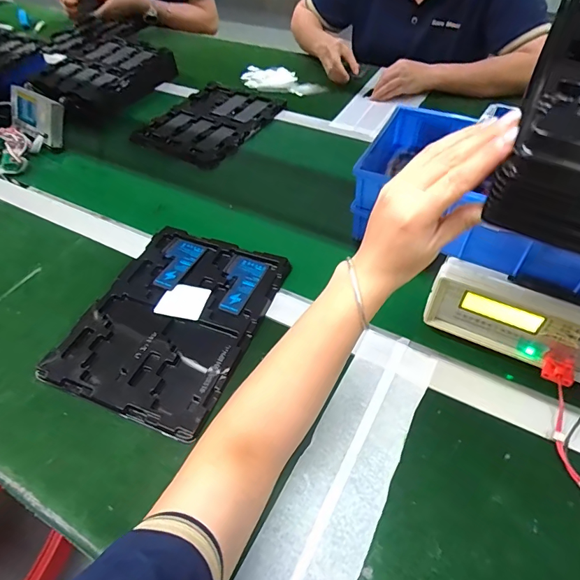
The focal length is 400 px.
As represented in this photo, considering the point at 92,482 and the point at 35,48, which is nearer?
the point at 92,482

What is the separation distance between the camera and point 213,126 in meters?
0.84

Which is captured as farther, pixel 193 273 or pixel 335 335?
pixel 193 273

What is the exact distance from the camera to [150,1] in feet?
3.90

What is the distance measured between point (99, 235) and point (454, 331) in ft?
1.96

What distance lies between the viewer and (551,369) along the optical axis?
1.390 feet

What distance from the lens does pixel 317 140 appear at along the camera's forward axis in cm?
76.9

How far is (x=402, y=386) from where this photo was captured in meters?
0.45

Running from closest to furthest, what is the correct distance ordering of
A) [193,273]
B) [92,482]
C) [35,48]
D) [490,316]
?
[92,482], [490,316], [193,273], [35,48]

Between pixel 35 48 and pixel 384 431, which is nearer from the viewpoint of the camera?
pixel 384 431

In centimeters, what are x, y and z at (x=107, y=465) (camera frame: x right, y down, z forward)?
(-18.6, 17.8, 40.6)

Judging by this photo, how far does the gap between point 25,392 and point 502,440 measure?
20.77 inches

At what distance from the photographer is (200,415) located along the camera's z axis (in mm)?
436

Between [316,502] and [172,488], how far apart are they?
14.1 centimetres

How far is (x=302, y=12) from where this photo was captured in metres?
1.04

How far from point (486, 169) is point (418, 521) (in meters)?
0.31

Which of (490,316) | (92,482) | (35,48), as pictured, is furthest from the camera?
(35,48)

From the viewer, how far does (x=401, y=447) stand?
41.0 cm

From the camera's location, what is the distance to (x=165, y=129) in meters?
0.83

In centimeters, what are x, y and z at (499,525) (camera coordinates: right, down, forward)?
(19.1, 21.4, 36.2)

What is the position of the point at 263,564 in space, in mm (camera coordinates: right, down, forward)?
(-23, 240, 348)

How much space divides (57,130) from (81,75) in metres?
0.25

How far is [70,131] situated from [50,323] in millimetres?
503
